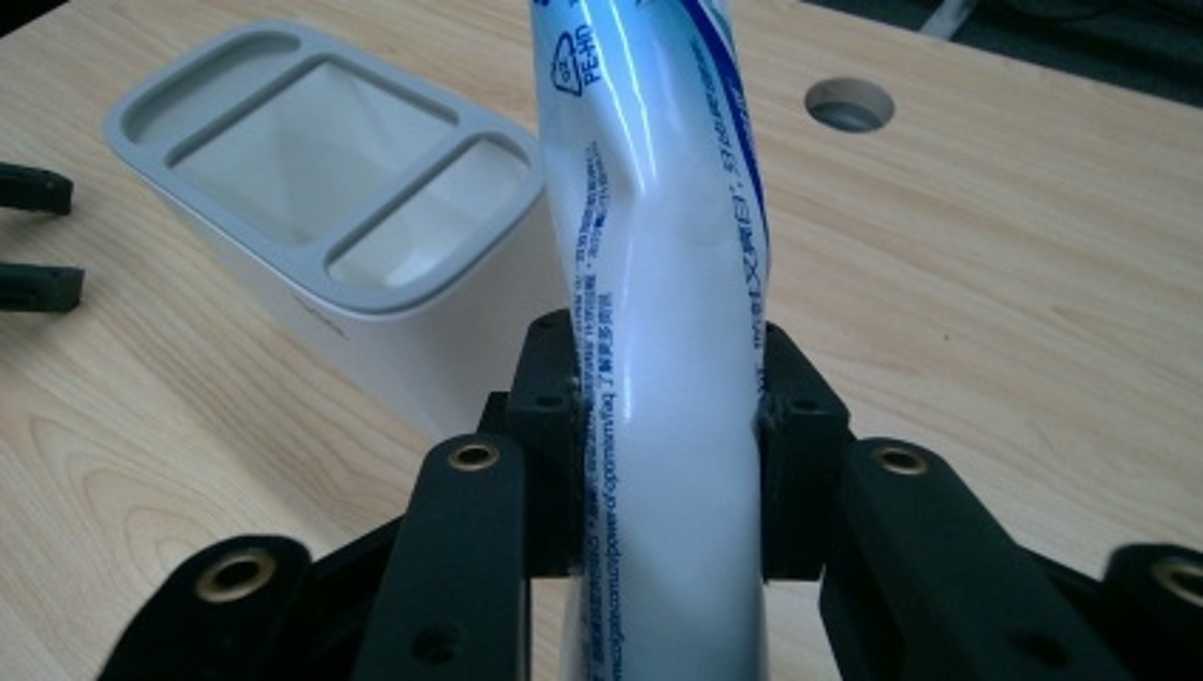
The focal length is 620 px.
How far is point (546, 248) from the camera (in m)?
0.185
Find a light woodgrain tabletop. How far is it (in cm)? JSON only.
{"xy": [1022, 285], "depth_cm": 27.7}
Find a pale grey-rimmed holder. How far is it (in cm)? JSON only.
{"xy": [327, 183], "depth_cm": 19.9}
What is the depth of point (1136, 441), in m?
0.237
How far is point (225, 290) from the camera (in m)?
0.302
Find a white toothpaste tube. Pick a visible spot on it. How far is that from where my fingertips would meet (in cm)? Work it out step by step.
Where the fingertips would meet: pixel (649, 376), depth ≈ 11.2 cm
White toothpaste tube: pixel (665, 285), depth ≈ 8.1 cm
Forward = object depth − fingertip depth = 8.1 − 11.2 = -3.1 cm
Right of the fingertips ≈ 0.0 cm
Down from the fingertips ≈ -1.4 cm
Straight-line distance = √(forward² + right² + down²) = √((-3.1)² + 0.0² + (-1.4)²) = 3.4 cm
